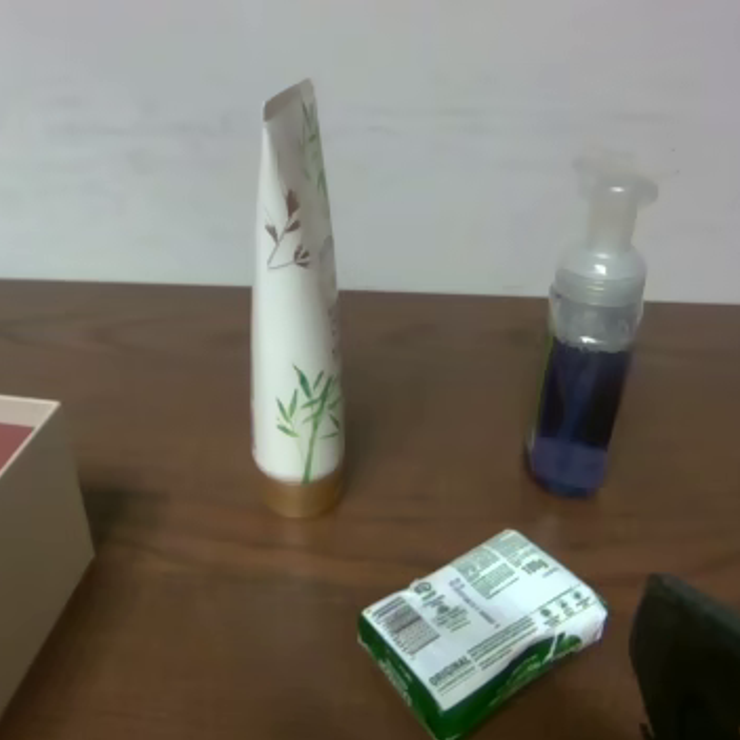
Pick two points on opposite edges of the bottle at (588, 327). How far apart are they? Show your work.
Actual size ~ 4.0 cm
Edges: (549, 319), (633, 336)
Size in the image = sqrt((633 - 549)**2 + (336 - 319)**2) = 86 px
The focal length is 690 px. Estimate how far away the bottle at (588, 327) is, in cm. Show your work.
Distance from the camera = focal length * actual size / size in the image = 690 * 4.0 / 86 = 32.1 cm
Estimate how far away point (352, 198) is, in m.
0.584
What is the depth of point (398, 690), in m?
0.274
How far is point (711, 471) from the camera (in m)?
0.390
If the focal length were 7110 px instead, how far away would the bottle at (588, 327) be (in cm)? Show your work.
Distance from the camera = focal length * actual size / size in the image = 7110 * 4.0 / 86 = 330.7 cm
